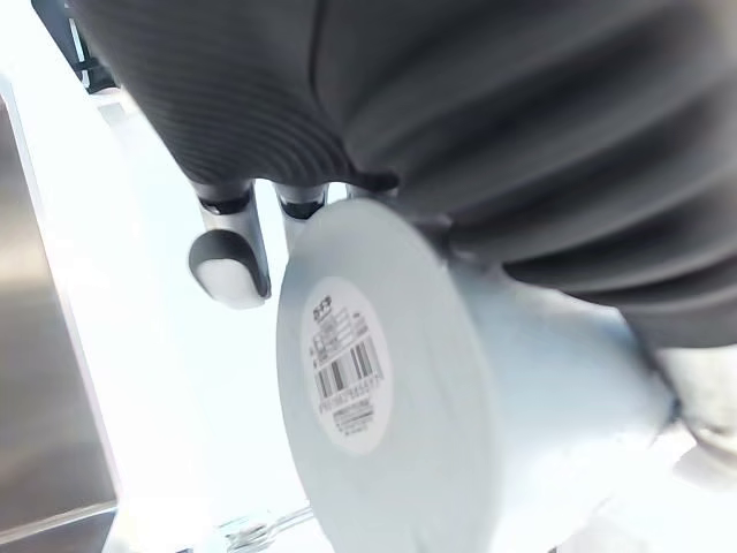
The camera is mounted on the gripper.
Between point x=654, y=365 and the cup at x=461, y=427, the distance is forty-seven millimetres.
Seen from the camera, the cup at x=461, y=427 lies at a depth of sixty-nine millimetres.
The photo places point x=441, y=167 at a depth of sixty-one millimetres.
The camera depth at point x=396, y=408 is eighty-four millimetres.
The distance from the camera to point x=681, y=460 comes out to ninety-two millimetres.
Along the camera's viewing axis, point x=654, y=365 is seventy-eight millimetres out.
